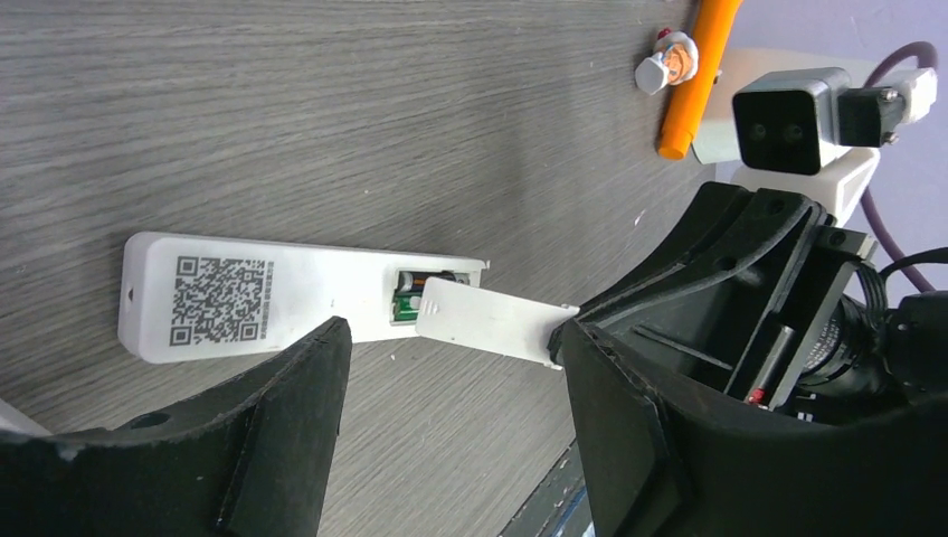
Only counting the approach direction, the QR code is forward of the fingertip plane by 0.2 inches.
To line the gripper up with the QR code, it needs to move 2.8 inches to the left.
